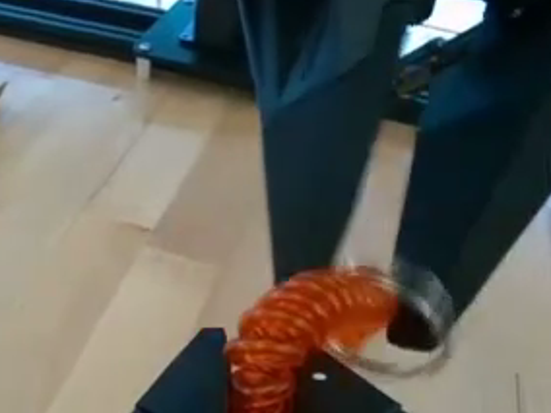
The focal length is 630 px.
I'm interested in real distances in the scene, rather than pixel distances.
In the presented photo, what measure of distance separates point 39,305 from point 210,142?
18.8 cm

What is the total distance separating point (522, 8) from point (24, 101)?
0.402 metres

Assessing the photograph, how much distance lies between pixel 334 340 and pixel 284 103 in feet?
0.152

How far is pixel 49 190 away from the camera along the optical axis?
0.387 meters

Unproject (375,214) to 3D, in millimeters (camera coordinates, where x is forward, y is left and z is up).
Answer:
(419, -62, -6)

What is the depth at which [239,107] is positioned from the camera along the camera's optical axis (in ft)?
1.640

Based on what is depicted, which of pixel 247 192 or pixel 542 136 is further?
pixel 247 192

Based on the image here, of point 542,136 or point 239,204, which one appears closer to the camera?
point 542,136

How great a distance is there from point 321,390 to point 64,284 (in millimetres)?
277

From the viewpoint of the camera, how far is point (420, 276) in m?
0.120

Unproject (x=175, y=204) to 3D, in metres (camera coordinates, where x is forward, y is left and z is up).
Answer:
(0.395, 0.064, 0.001)

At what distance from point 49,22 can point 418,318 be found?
1.688 ft

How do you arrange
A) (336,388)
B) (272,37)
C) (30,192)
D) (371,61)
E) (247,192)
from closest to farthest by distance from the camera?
(336,388), (371,61), (272,37), (30,192), (247,192)

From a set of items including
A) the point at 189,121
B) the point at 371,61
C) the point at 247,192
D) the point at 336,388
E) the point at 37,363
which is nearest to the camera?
the point at 336,388

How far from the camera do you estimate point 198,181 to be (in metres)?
0.417

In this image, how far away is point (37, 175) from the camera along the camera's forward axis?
397mm

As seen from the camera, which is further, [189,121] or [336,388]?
[189,121]

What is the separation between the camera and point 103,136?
44.2cm

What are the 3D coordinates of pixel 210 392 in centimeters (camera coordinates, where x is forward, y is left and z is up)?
(7.7, 0.8, -2.3)

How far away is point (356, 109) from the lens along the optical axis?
0.357 ft

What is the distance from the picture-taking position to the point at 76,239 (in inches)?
14.06

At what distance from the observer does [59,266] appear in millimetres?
337

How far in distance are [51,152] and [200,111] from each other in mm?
123
